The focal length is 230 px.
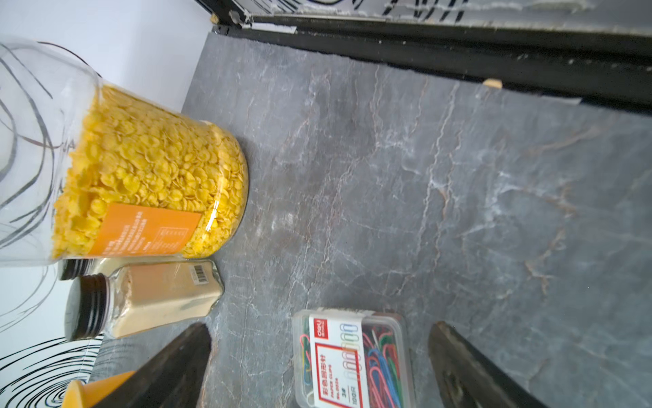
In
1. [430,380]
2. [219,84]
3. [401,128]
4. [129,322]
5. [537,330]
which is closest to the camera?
[537,330]

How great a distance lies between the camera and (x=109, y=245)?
16.2 centimetres

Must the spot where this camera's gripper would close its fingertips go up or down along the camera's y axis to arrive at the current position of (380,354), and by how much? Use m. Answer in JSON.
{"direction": "down", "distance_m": 0.022}

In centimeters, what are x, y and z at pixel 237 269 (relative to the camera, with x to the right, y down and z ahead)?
(-8.1, 6.2, 22.8)

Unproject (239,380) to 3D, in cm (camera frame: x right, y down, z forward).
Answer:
(-7.3, 15.0, 20.7)

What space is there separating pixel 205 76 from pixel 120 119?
0.207m

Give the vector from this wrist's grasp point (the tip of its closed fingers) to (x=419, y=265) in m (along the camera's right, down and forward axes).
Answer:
(0.058, -0.017, 0.038)

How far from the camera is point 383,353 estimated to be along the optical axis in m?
0.118

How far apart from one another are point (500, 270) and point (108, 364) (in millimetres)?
594

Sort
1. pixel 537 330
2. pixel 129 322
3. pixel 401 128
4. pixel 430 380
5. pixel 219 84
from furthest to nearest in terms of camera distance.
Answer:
pixel 219 84 > pixel 129 322 > pixel 401 128 > pixel 430 380 > pixel 537 330

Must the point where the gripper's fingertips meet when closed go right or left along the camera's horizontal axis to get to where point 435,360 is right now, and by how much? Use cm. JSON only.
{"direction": "right", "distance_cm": 4.6}

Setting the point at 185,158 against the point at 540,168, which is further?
the point at 185,158

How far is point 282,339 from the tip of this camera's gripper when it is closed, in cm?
10.8

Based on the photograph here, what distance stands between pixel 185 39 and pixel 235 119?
201 millimetres

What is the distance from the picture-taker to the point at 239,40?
28.1 cm

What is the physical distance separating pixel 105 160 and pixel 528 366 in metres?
0.249

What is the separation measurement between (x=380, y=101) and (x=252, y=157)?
0.454 ft

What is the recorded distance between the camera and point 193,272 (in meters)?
0.224

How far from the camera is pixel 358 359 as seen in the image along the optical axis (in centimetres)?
12.2

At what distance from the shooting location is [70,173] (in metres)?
0.135

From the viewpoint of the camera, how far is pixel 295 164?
0.201 meters

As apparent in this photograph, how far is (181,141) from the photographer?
18.3 cm

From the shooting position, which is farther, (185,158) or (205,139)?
(205,139)

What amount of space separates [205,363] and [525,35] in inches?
10.06

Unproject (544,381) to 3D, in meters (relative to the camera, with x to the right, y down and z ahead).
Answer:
(0.098, 0.072, 0.099)

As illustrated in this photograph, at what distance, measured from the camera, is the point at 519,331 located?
0.105 metres
